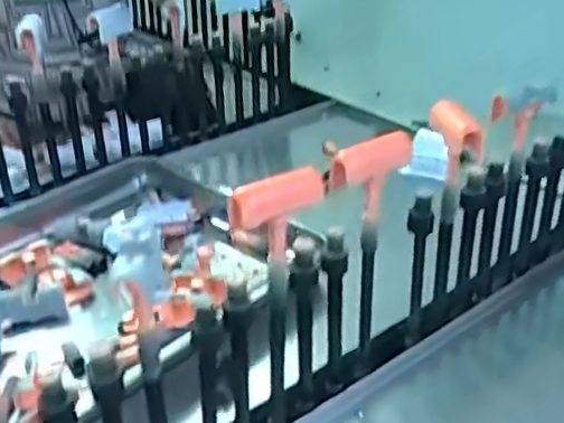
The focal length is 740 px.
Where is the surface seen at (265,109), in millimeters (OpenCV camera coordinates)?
(-29, -186, 1345)

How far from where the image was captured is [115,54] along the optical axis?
3.640 ft

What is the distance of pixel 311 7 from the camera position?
175.7 cm

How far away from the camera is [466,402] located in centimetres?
76.3

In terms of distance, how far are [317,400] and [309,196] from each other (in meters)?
0.241

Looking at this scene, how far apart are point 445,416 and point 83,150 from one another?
2.248 ft

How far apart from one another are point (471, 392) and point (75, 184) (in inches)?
24.26

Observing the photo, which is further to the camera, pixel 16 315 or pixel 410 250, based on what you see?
pixel 16 315

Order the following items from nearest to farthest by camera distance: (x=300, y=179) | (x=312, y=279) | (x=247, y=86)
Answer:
(x=300, y=179) → (x=312, y=279) → (x=247, y=86)

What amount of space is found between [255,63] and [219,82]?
0.077 meters

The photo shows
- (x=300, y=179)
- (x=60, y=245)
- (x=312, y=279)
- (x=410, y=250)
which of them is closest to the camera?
(x=300, y=179)

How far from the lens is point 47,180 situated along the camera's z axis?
1116 millimetres

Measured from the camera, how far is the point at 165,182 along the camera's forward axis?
1.085 m

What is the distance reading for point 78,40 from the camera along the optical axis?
4.326 ft

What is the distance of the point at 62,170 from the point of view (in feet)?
3.696

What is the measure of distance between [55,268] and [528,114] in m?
0.580

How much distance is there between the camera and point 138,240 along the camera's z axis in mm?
510

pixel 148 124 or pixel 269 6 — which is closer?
pixel 148 124

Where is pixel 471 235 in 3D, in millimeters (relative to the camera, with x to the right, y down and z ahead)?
(202, 26, 789)

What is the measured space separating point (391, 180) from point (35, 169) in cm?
61.2

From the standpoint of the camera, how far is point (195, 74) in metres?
1.235

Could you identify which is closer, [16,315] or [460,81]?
[16,315]

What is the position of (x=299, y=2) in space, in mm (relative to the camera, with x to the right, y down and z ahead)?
(41, -497, 1763)
